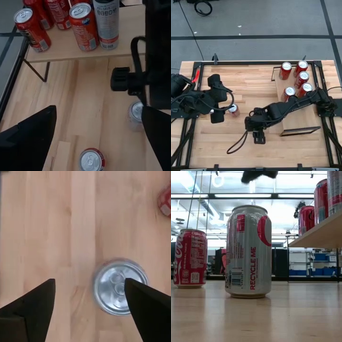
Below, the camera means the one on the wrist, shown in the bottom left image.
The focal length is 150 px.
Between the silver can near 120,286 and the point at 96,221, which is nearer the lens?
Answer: The silver can near 120,286.
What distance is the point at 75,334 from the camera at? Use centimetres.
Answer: About 27.4 centimetres.
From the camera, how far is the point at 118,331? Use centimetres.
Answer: About 26.8 centimetres.
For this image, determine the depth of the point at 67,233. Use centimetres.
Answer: About 28.8 centimetres.
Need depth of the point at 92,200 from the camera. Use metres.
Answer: About 0.288 metres.
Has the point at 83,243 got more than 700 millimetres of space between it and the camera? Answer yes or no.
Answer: No.
